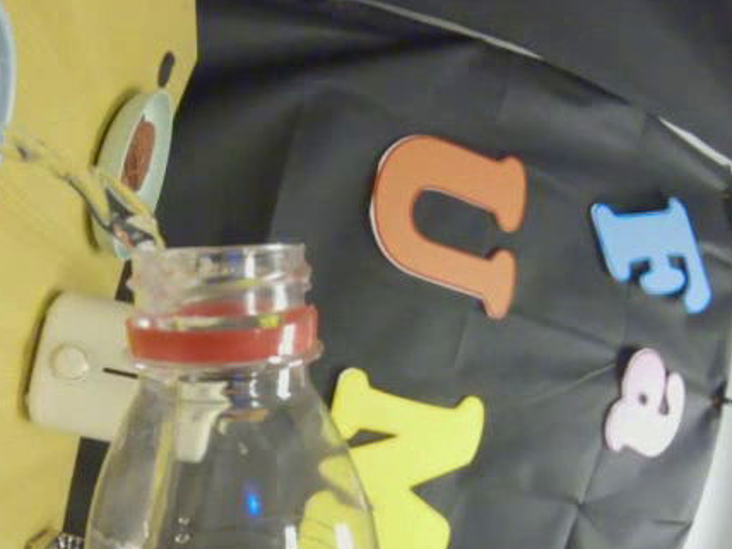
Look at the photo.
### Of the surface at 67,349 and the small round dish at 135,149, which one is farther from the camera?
small round dish at 135,149

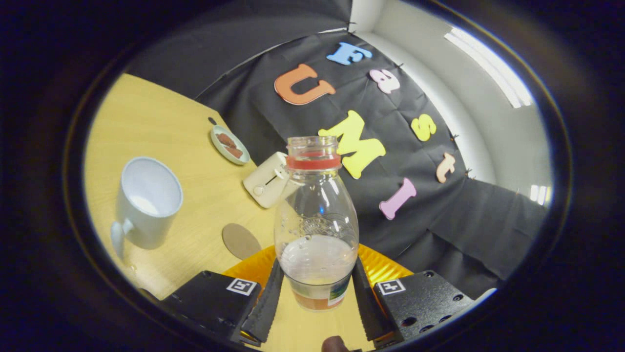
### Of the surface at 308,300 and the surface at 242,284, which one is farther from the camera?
surface at 308,300

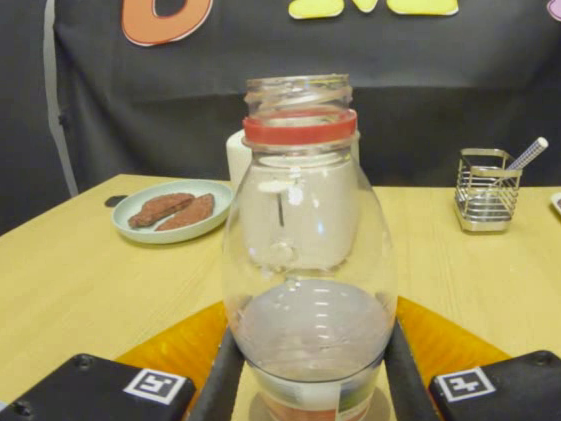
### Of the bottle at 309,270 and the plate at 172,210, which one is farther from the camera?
plate

